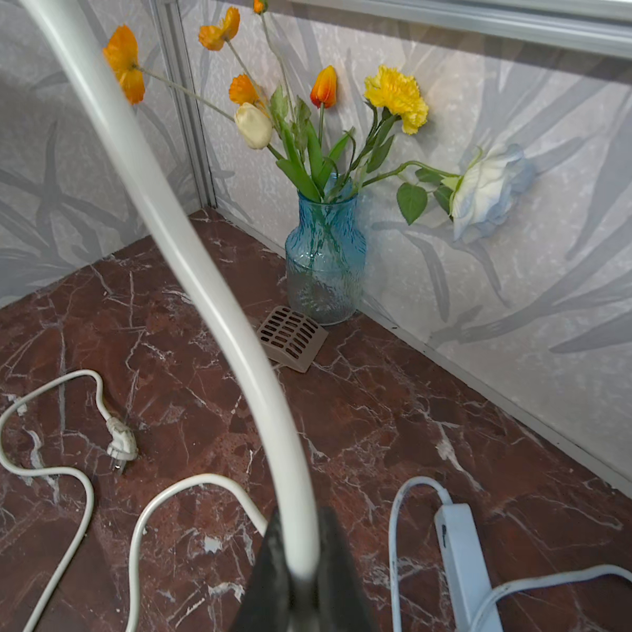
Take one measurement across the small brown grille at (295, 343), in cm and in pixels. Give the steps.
Real span ≈ 9.8 cm
Endpoints: (261, 323), (316, 355)
Apparent span = √((316 − 261)² + (355 − 323)²) = 64 px
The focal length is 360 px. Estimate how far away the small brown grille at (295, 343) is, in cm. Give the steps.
Depth = focal length × real span ÷ apparent span = 360 × 9.8 ÷ 64 = 55.1 cm
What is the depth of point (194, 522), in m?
0.400
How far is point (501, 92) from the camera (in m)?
0.343
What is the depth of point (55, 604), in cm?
35.4
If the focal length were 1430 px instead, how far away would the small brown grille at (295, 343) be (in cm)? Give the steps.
Depth = focal length × real span ÷ apparent span = 1430 × 9.8 ÷ 64 = 219.0 cm
